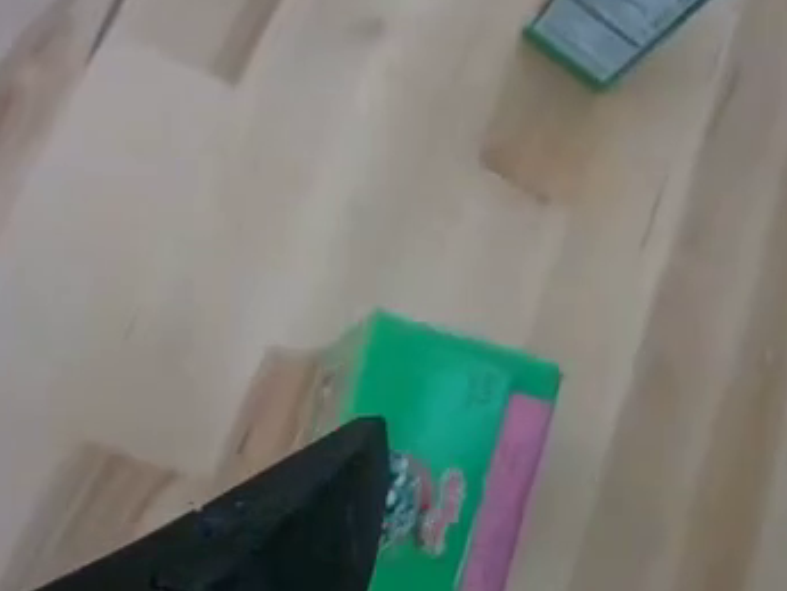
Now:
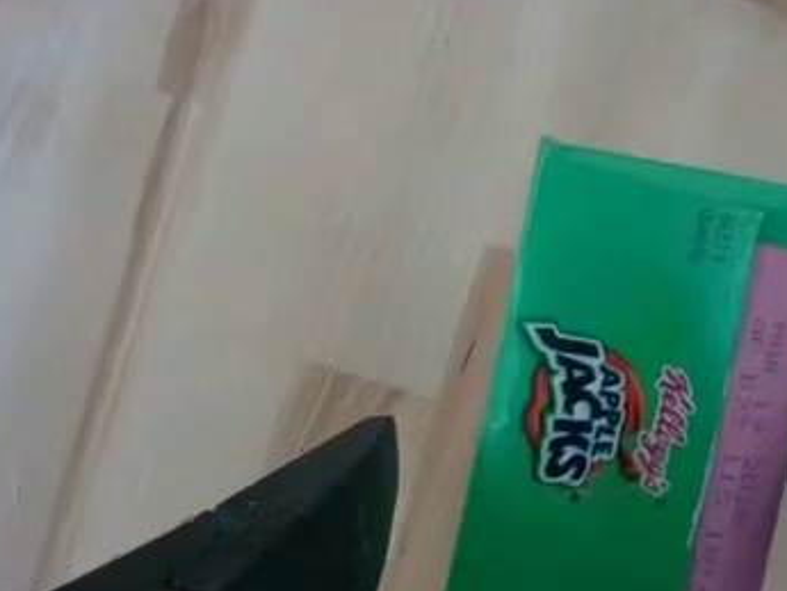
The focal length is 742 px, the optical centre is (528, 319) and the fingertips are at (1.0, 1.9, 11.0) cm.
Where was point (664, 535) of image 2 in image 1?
[439, 583]
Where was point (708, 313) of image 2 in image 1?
[475, 437]
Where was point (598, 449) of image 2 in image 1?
[399, 524]
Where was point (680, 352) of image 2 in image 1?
[456, 461]
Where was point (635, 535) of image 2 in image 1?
[419, 582]
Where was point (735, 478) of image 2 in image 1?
[486, 546]
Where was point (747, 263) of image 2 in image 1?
[501, 405]
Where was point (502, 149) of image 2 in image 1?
[289, 271]
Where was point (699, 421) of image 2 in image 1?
[465, 507]
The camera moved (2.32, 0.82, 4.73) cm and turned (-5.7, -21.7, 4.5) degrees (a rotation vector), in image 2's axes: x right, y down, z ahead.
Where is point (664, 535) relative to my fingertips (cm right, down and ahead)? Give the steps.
Match in image 1: (439, 583)
Lens distortion: small
Corrected for the turn = (439, 583) rotated by (5.7, 21.7, -4.5) degrees = (742, 504)
Parallax in x = 742 - 664 = 78 px
Pixels from centre = 742 - 528 = 214 px
Depth = (focal length * move right - pixels from centre * move ahead) / parallax = (742 * 2.32 - 214 * 4.73) / 78 = (1721.44 - 1012.22) / 78 = 709.22 / 78 = 9.1 cm
Right of the camera = (x - centre x) * depth / focal length = (664 - 528) * 9.1 / 742 = 1.7 cm
Down from the camera = (y - centre y) * depth / focal length = (535 - 319) * 9.1 / 742 = 2.6 cm
Offset = (right, down, depth) - fingertips = (1.7, 2.6, 9.1) - (1.0, 1.9, 11.0) = (0.7, 0.7, -1.9) cm
Is that point where the fingertips would close? yes
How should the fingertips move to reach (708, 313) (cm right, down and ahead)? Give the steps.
Match in image 1: (475, 437)
Lens distortion: small
Corrected for the turn = (475, 437) rotated by (5.7, 21.7, -4.5) degrees = (770, 358)
Parallax in x = 770 - 708 = 62 px
Pixels from centre = 770 - 528 = 242 px
Depth = (focal length * move right - pixels from centre * move ahead) / parallax = (742 * 2.32 - 242 * 4.73) / 62 = (1721.44 - 1144.66) / 62 = 576.78 / 62 = 9.3 cm
Right of the camera = (x - centre x) * depth / focal length = (708 - 528) * 9.3 / 742 = 2.3 cm
Down from the camera = (y - centre y) * depth / focal length = (313 - 319) * 9.3 / 742 = -0.1 cm
Offset = (right, down, depth) - fingertips = (2.3, -0.1, 9.3) - (1.0, 1.9, 11.0) = (1.3, -2.0, -1.7) cm
Is that point where the fingertips would close? no
